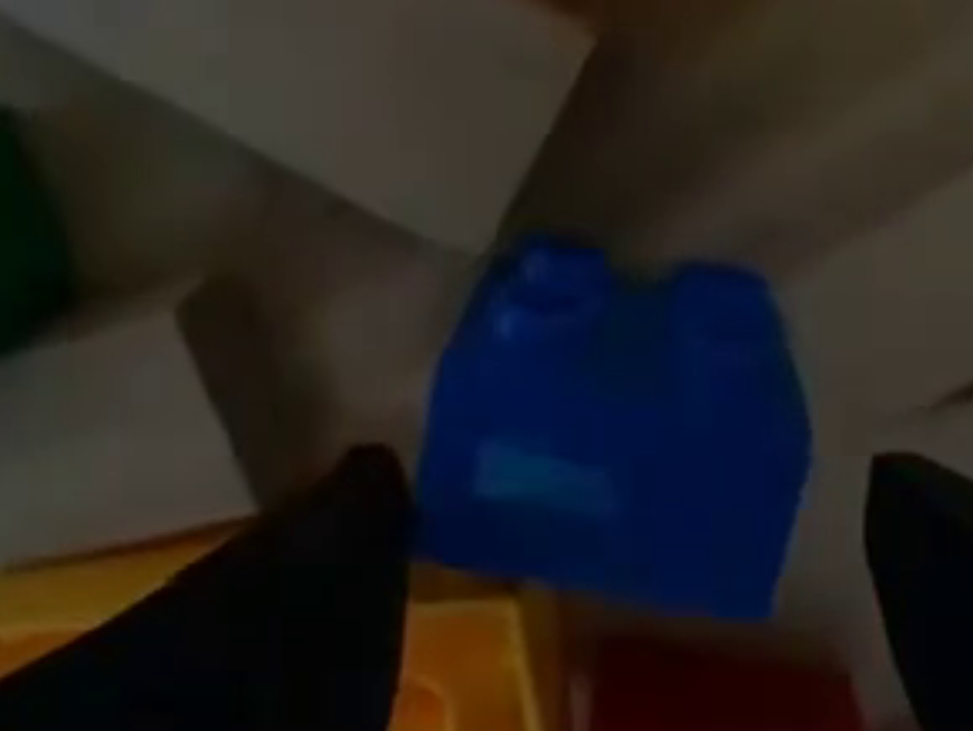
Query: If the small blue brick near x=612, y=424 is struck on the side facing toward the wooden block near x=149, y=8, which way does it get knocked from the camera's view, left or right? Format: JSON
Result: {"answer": "right"}
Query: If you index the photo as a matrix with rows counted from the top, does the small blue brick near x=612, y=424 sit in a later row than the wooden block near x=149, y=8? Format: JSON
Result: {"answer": "yes"}
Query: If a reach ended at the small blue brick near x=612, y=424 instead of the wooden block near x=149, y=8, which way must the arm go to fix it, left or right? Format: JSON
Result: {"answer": "left"}
